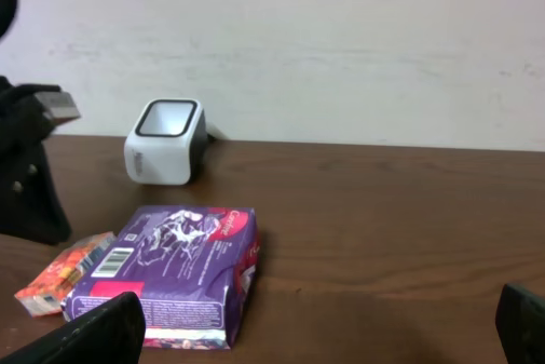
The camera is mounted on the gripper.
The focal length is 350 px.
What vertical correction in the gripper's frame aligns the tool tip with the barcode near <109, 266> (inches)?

3.5 inches down.

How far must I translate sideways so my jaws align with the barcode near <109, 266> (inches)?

6.1 inches left.

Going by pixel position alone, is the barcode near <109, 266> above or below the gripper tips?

Above.

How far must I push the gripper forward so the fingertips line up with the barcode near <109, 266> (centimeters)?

About 14.3 centimeters.

